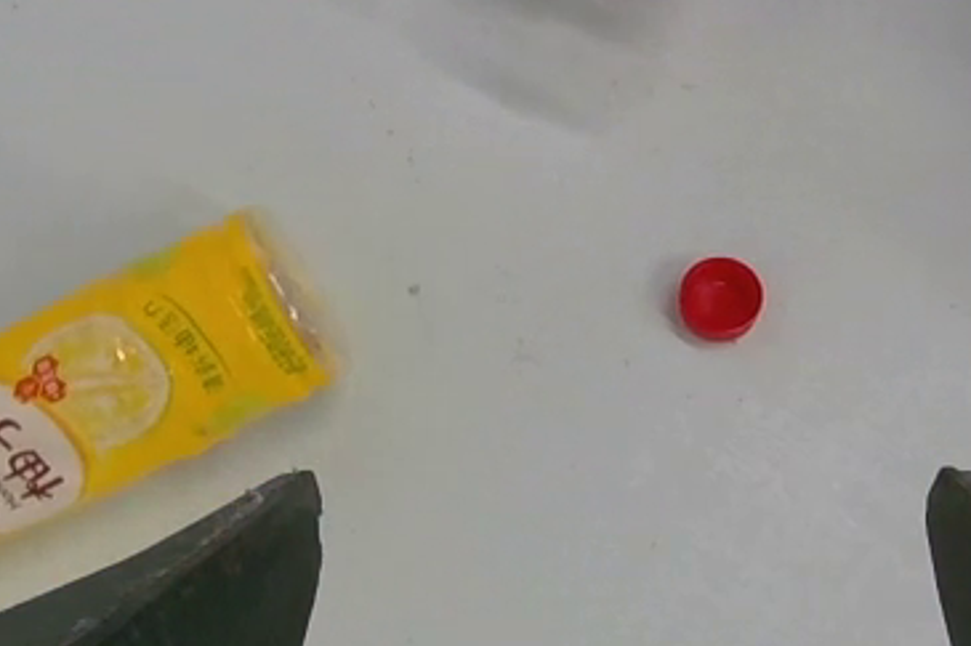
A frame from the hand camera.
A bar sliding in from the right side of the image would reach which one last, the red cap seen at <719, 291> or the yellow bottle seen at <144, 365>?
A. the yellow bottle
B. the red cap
A.

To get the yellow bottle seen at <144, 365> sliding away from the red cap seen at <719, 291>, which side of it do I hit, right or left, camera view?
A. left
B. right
B.

